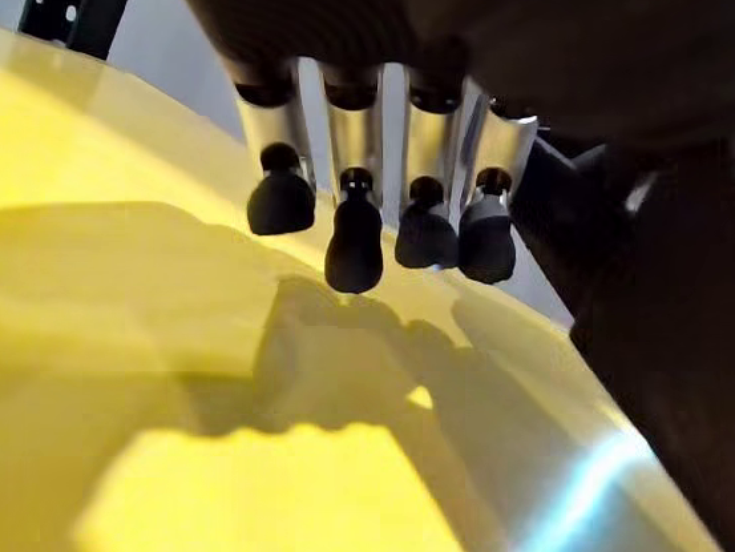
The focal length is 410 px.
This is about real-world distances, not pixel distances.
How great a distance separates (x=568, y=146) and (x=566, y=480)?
8.0 cm

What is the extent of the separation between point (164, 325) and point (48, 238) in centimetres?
2.7

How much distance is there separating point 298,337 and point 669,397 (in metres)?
0.07

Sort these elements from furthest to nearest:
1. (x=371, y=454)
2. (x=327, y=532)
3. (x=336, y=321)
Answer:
1. (x=336, y=321)
2. (x=371, y=454)
3. (x=327, y=532)

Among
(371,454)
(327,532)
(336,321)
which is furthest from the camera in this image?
(336,321)

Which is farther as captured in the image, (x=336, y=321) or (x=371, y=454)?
(x=336, y=321)

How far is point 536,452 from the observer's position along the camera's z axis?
0.11 metres

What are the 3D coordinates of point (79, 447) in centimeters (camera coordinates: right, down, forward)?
(-3.1, 1.9, 4.6)

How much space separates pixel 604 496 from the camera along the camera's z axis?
98mm

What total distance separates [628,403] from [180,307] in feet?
0.26

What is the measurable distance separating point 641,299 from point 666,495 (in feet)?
0.35

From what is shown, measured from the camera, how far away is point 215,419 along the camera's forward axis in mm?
61

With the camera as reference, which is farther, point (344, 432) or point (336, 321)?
point (336, 321)

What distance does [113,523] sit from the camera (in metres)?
0.04

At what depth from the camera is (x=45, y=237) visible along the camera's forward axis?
7.8 cm

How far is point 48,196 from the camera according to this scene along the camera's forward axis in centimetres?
9.1

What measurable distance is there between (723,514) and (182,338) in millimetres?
85

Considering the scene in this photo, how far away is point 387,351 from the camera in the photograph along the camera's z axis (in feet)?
0.37

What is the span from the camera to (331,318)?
0.11 metres

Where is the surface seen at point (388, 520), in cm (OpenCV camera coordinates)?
(0.3, 3.7, 6.1)

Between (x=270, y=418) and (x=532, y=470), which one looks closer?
(x=270, y=418)

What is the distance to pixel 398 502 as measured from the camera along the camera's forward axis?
0.07 metres

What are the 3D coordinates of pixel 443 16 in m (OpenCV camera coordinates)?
(0.009, -0.029, 0.048)
